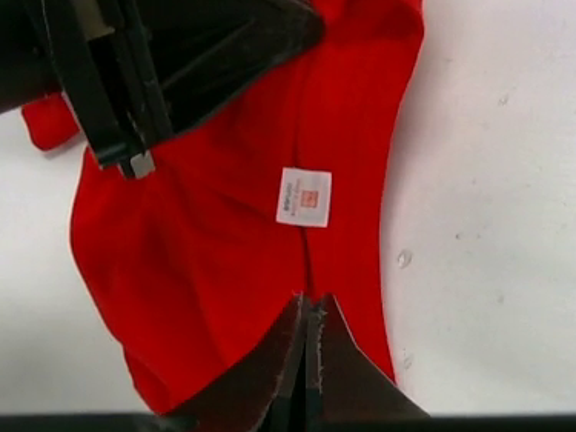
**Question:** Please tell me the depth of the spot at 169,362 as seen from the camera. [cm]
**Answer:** 29.7 cm

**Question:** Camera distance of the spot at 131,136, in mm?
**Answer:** 198 mm

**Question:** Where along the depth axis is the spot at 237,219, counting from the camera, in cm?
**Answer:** 29.8 cm

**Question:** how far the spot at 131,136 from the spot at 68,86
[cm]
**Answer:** 3.0 cm

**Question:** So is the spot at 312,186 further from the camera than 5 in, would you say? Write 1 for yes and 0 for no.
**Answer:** 1

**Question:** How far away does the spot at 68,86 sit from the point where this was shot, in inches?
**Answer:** 6.8 in

